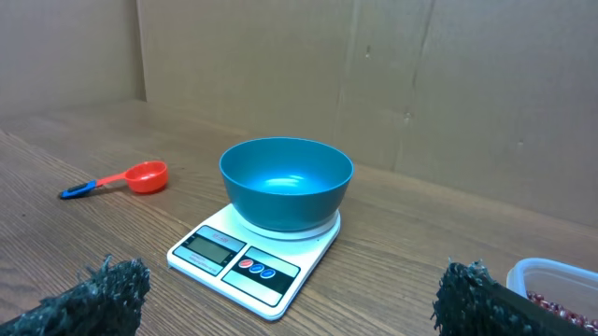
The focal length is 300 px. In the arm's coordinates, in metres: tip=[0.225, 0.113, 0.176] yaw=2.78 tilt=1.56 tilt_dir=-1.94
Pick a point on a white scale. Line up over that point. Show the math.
White scale: at (254, 262)
Where the gripper would land: below the picture
Error right in the picture ≈ -0.033 m
Error up in the picture ≈ 0.184 m
Picture right, in the arm's axes = (cos(yaw), sin(yaw)) = (cos(2.78), sin(2.78)) = (-0.935, 0.354)
Picture up, in the arm's axes = (-sin(yaw), cos(yaw)) = (-0.354, -0.935)
Move = error right × picture right + error up × picture up = -0.033 × (-0.935, 0.354) + 0.184 × (-0.354, -0.935) = (-0.034, -0.184) m
Target = tip + move = (0.225, 0.113) + (-0.034, -0.184) = (0.191, -0.071) m
Length of the move = √((-0.034)² + (-0.184)²) = 0.187 m
Already lined up (within 0.02 m)? 0.187 ≥ 0.02, so no
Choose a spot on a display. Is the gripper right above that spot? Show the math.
Display: at (202, 246)
Where the gripper would land: below the picture
Error right in the picture ≈ -0.096 m
Error up in the picture ≈ 0.206 m
Picture right, in the arm's axes = (cos(yaw), sin(yaw)) = (cos(2.78), sin(2.78)) = (-0.935, 0.354)
Picture up, in the arm's axes = (-sin(yaw), cos(yaw)) = (-0.354, -0.935)
Move = error right × picture right + error up × picture up = -0.096 × (-0.935, 0.354) + 0.206 × (-0.354, -0.935) = (0.017, -0.227) m
Target = tip + move = (0.225, 0.113) + (0.017, -0.227) = (0.242, -0.114) m
Length of the move = √(0.017² + (-0.227)²) = 0.228 m
Lined up (within 0.02 m)? 0.228 ≥ 0.02, so no
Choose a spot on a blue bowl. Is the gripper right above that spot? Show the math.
Blue bowl: at (287, 174)
Where the gripper would land: below the picture
Error right in the picture ≈ -0.004 m
Error up in the picture ≈ 0.342 m
Picture right, in the arm's axes = (cos(yaw), sin(yaw)) = (cos(2.78), sin(2.78)) = (-0.935, 0.354)
Picture up, in the arm's axes = (-sin(yaw), cos(yaw)) = (-0.354, -0.935)
Move = error right × picture right + error up × picture up = -0.004 × (-0.935, 0.354) + 0.342 × (-0.354, -0.935) = (-0.117, -0.321) m
Target = tip + move = (0.225, 0.113) + (-0.117, -0.321) = (0.108, -0.208) m
Length of the move = √((-0.117)² + (-0.321)²) = 0.342 m
Lined up (within 0.02 m)? 0.342 ≥ 0.02, so no
